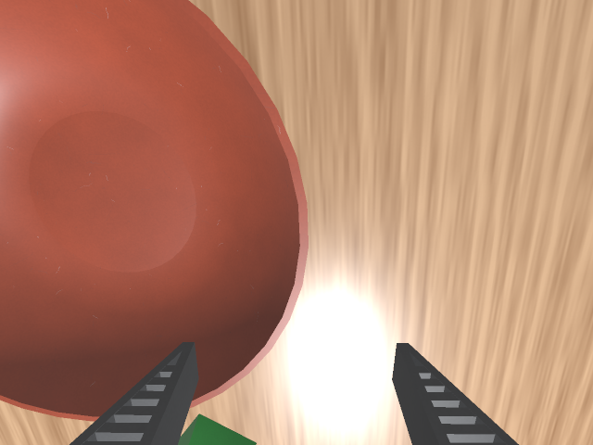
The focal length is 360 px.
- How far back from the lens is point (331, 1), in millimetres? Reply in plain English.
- Point (331, 1) is at a depth of 137 millimetres.
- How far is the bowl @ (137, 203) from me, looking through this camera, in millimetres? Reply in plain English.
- Along the camera's viewing axis, the bowl @ (137, 203) is 164 millimetres out.
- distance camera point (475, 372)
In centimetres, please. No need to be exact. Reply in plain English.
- Along the camera's viewing axis, point (475, 372) is 20 centimetres out.
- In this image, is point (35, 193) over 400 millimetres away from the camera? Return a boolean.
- false
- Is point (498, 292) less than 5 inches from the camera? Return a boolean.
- false
